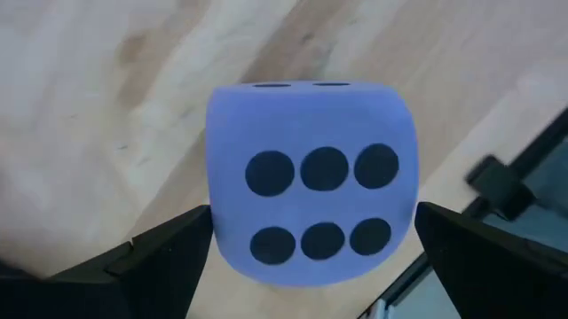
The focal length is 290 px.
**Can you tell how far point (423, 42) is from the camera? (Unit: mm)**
Approx. 164 mm

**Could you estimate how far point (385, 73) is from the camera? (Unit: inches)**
Approx. 6.6 in

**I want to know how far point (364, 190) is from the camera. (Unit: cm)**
Approx. 9.7 cm

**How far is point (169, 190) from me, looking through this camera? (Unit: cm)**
Approx. 16.9 cm

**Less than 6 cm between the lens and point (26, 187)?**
No

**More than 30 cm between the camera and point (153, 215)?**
No

